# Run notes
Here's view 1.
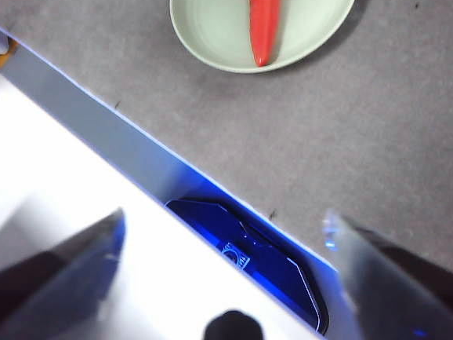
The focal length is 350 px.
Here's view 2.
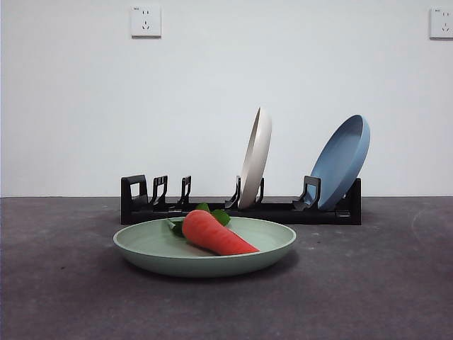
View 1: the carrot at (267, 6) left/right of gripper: Right.
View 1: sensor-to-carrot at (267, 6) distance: 0.37 m.
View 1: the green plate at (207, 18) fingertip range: 0.32 m.
